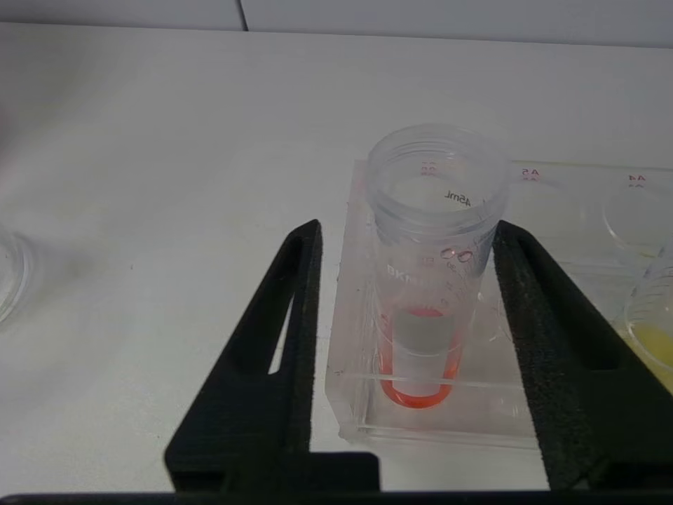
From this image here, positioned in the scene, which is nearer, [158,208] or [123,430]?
[123,430]

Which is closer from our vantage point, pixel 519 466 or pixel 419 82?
pixel 519 466

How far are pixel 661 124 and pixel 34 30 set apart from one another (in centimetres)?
42.9

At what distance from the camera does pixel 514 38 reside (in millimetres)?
299

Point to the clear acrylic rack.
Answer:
(419, 421)

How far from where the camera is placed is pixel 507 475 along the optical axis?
0.173 metres

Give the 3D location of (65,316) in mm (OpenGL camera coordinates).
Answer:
(-128, -30, -225)

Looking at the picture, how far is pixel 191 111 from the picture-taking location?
0.947 ft

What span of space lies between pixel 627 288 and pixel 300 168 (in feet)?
0.594

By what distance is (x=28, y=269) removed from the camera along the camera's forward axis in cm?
23.9

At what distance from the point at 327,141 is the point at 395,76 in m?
0.069

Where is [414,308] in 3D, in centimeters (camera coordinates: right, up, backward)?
(2.1, -1.5, -12.1)

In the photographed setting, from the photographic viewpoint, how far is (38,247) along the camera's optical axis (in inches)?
9.69

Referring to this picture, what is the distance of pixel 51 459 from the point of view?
0.193m

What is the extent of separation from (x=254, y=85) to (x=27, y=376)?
20.3 cm

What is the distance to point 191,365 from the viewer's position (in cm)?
20.7

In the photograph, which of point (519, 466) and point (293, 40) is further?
point (293, 40)

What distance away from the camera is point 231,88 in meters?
0.296
